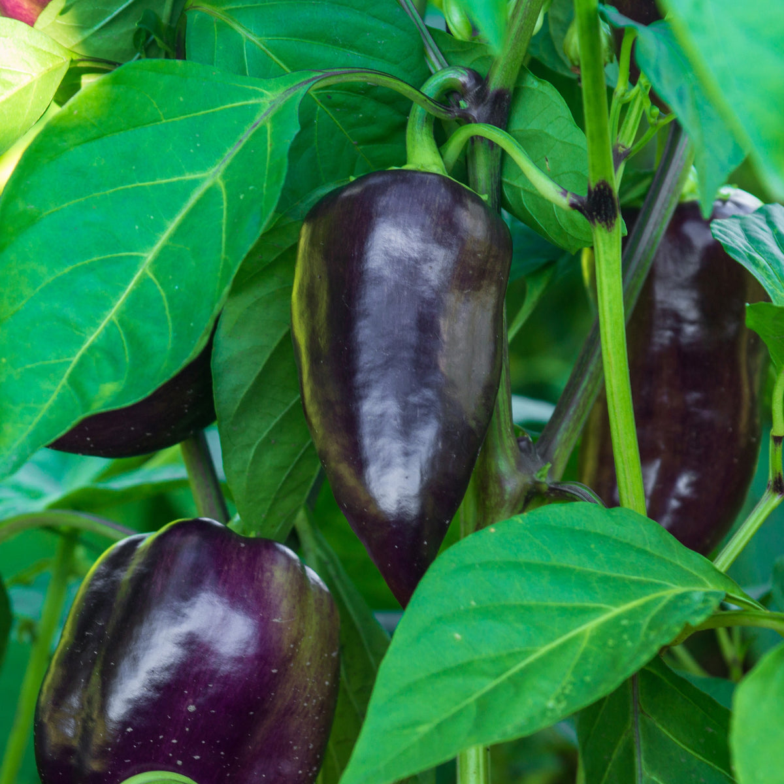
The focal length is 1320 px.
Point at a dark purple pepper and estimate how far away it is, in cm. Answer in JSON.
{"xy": [398, 354], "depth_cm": 30.7}
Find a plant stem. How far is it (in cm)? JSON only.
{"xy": [634, 281], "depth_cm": 40.4}
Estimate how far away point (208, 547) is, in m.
0.358
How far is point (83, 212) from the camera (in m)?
0.307
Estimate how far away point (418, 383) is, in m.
0.307
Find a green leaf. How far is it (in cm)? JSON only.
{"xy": [264, 391], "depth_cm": 36.7}
